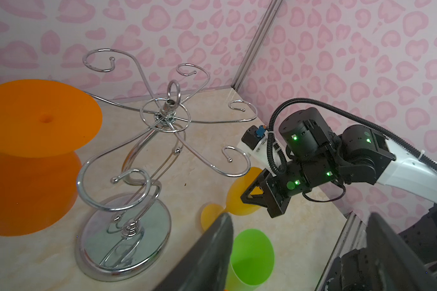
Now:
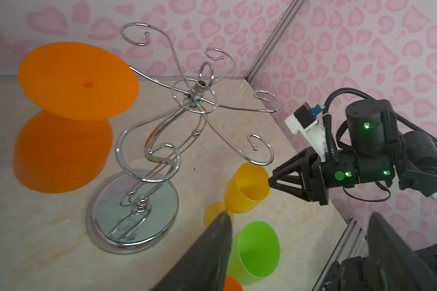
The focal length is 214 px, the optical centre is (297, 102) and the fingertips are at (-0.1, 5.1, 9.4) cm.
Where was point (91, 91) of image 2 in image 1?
[51, 127]
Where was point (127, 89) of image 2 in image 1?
[90, 119]
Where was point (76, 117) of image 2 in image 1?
[36, 156]
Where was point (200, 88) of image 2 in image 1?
[169, 107]
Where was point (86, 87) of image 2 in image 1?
[44, 123]
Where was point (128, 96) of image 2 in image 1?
[91, 126]
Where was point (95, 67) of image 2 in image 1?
[52, 102]
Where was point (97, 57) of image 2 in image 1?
[53, 91]
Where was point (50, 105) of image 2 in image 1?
[7, 147]
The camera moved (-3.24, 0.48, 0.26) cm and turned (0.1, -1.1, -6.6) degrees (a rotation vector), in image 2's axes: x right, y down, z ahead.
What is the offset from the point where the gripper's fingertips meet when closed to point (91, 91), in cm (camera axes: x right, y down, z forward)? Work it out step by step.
Same point in image 1: (51, 127)
Lens distortion: small
Corrected for the turn = (51, 127) rotated by (-0.1, 1.1, 6.6) degrees = (59, 99)
Disparity in x = 59 - 91 = -32 px
Pixels from centre = 59 - 297 = -238 px
Depth = (focal length × move right - pixels from centre × move ahead) / disparity = (214 × (-3.24) - (-238) × 0.26) / (-32) = (-693.36 - (-61.88)) / (-32) = -631.48 / (-32) = 19.7 cm
Right of the camera = (x - centre x) × depth / focal length = (91 - 297) × 19.7 / 214 = -19.0 cm
Down from the camera = (y - centre y) × depth / focal length = (91 - 102) × 19.7 / 214 = -1.0 cm
From the fingertips = (right, down, depth) - fingertips = (-19.0, -1.0, 19.7) - (-0.1, 5.1, 9.4) = (-18.9, -6.1, 10.3) cm
Between the fingers? no
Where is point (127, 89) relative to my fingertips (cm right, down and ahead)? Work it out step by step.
Same point in image 1: (90, 119)
Lens distortion: small
Corrected for the turn = (90, 119) rotated by (-0.1, 1.1, 6.6) degrees = (97, 96)
Disparity in x = 97 - 127 = -30 px
Pixels from centre = 97 - 297 = -200 px
Depth = (focal length × move right - pixels from centre × move ahead) / disparity = (214 × (-3.24) - (-200) × 0.26) / (-30) = (-693.36 - (-52)) / (-30) = -641.36 / (-30) = 21.4 cm
Right of the camera = (x - centre x) × depth / focal length = (127 - 297) × 21.4 / 214 = -17.0 cm
Down from the camera = (y - centre y) × depth / focal length = (89 - 102) × 21.4 / 214 = -1.3 cm
From the fingertips = (right, down, depth) - fingertips = (-17.0, -1.3, 21.4) - (-0.1, 5.1, 9.4) = (-16.9, -6.4, 12.0) cm
Between the fingers? no
